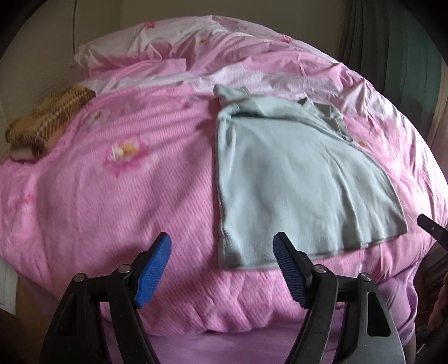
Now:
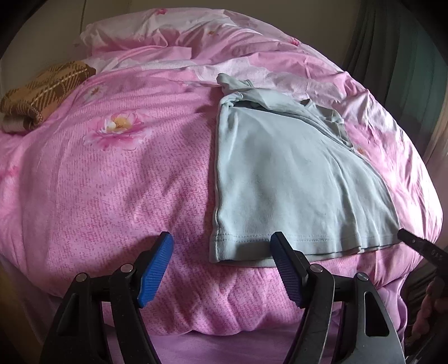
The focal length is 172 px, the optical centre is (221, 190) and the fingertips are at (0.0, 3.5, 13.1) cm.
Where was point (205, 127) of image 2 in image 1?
[206, 144]
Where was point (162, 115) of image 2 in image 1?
[165, 137]
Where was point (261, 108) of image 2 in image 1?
[258, 117]
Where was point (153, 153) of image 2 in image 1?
[161, 176]
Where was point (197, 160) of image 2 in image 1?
[201, 178]
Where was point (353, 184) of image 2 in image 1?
[353, 182]
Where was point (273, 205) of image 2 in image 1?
[272, 214]
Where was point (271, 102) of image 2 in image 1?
[268, 109]
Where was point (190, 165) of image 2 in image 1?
[195, 183]
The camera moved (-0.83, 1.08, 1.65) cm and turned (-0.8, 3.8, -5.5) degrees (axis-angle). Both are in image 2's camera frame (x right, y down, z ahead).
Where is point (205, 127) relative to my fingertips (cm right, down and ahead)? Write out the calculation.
Match in image 1: (206, 144)
Lens distortion: too large to triangulate
Depth ≈ 17.5 cm
Right of the camera ≈ -1.7 cm
Down from the camera ≈ -6.7 cm
Offset = (right, down, depth) - fingertips = (-1.7, -6.7, 17.5) - (0.0, 3.5, 13.1) = (-1.7, -10.2, 4.4) cm
Between the fingers? no
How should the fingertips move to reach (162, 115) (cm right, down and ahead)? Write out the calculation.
Match in image 1: (165, 137)
Lens distortion: too large to triangulate
Depth ≈ 18.6 cm
Right of the camera ≈ -7.1 cm
Down from the camera ≈ -9.0 cm
Offset = (right, down, depth) - fingertips = (-7.1, -9.0, 18.6) - (0.0, 3.5, 13.1) = (-7.1, -12.5, 5.5) cm
Between the fingers? no
